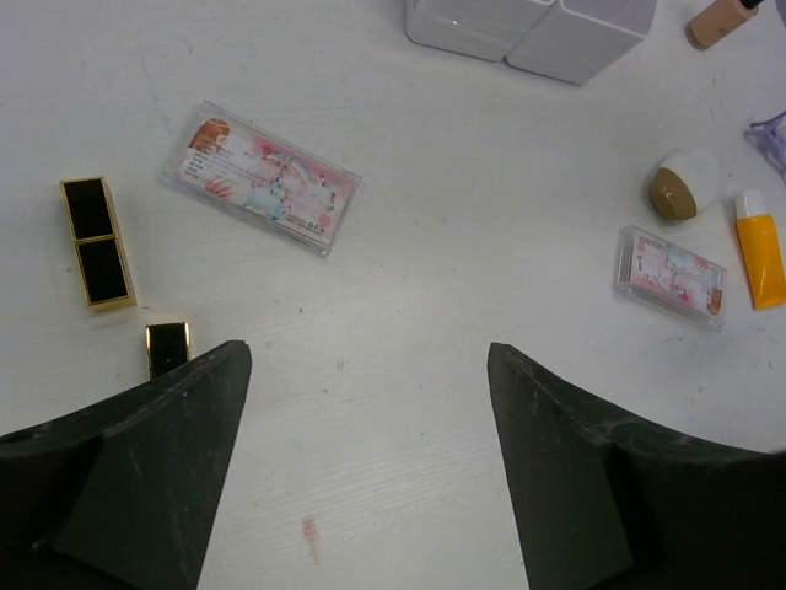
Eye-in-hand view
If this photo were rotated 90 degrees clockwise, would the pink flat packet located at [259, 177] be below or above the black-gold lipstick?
below

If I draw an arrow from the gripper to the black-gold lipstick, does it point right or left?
left

